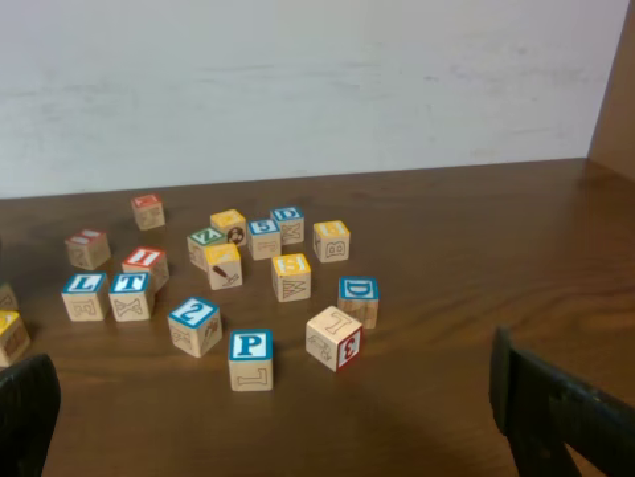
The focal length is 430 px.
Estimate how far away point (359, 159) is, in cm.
62.6
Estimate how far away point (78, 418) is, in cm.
28.8
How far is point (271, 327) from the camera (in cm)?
35.7
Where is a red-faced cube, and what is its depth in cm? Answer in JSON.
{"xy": [147, 260], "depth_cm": 39.7}
